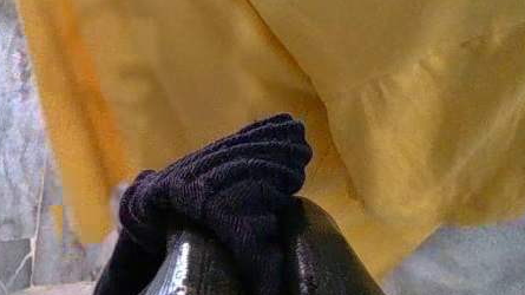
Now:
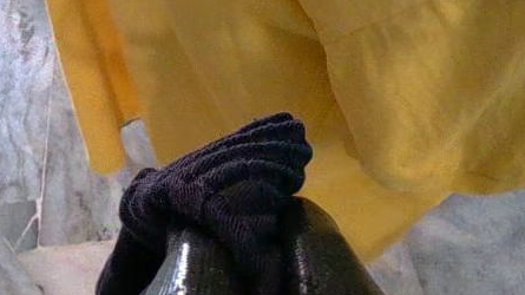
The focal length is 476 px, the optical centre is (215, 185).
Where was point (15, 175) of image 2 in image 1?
[10, 213]
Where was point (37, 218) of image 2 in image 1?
[30, 257]
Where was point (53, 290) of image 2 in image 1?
out of view
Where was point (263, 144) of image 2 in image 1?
on the gripper
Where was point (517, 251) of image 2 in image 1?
out of view
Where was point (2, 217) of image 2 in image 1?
out of view
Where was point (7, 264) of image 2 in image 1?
out of view
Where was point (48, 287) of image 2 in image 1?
out of view
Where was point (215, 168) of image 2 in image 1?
on the gripper
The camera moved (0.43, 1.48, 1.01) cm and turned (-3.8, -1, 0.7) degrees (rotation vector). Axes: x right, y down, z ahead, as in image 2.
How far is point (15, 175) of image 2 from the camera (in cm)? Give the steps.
Same point in image 1: (10, 213)
Lens distortion: small
With the camera's turn undone = (10, 213) rotated by (3.8, 1, -0.7) degrees = (20, 184)
Parallax in y = 184 - 175 = 9 px, too small to triangulate
Estimated depth: about 85.5 cm
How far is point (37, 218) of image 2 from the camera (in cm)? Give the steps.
Same point in image 1: (30, 257)
Lens distortion: small
With the camera's turn undone = (30, 257) rotated by (3.8, 1, -0.7) degrees = (42, 227)
Parallax in y = 227 - 218 = 9 px, too small to triangulate
Estimated depth: about 81.3 cm
